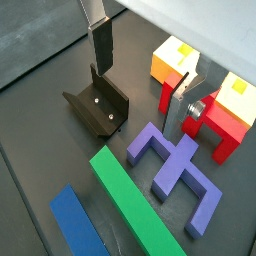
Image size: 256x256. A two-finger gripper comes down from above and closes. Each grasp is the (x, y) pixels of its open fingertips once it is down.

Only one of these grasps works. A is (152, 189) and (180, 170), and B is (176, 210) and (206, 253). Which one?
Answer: B

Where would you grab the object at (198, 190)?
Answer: [[153, 165], [181, 193]]

